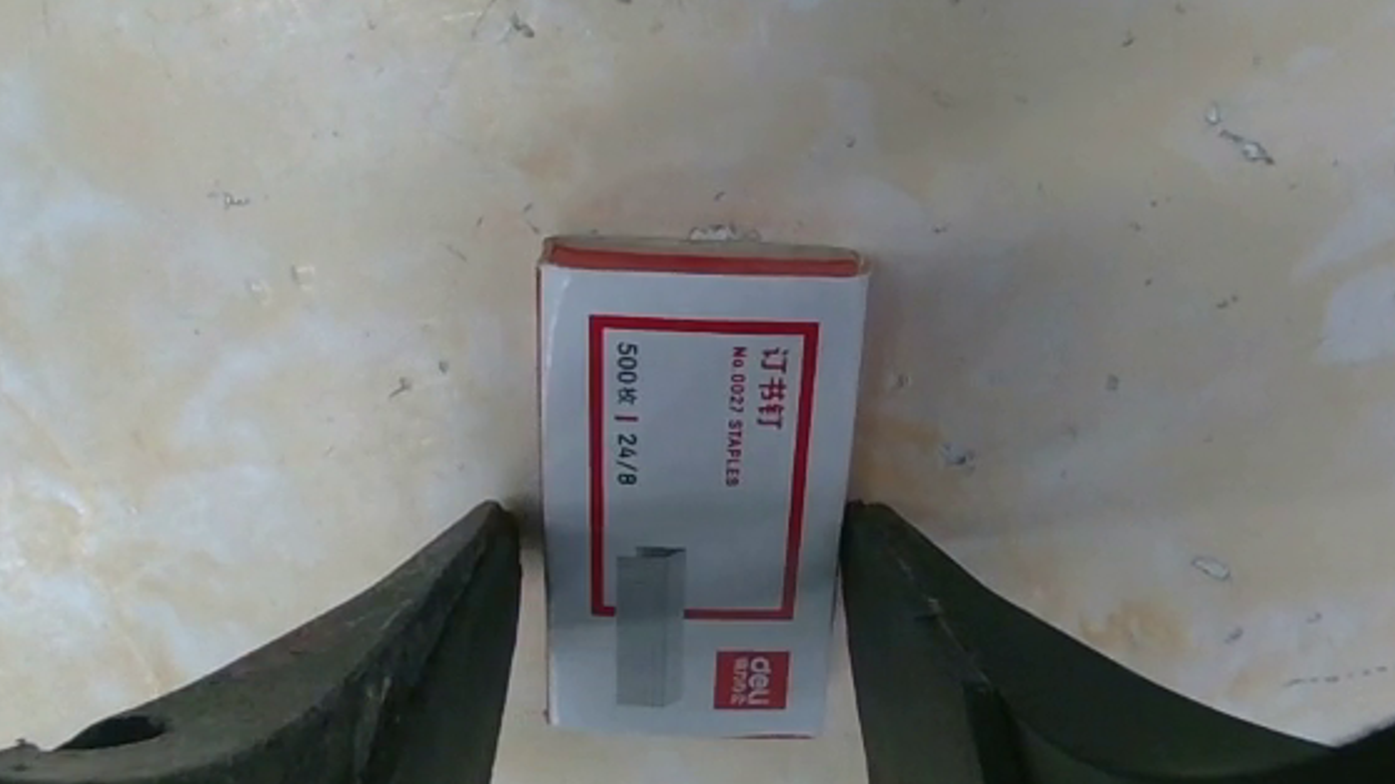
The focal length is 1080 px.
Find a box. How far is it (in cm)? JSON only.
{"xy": [695, 330], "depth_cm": 12.5}
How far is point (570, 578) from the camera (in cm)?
14.0
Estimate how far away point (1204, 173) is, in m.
0.133
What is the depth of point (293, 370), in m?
0.142
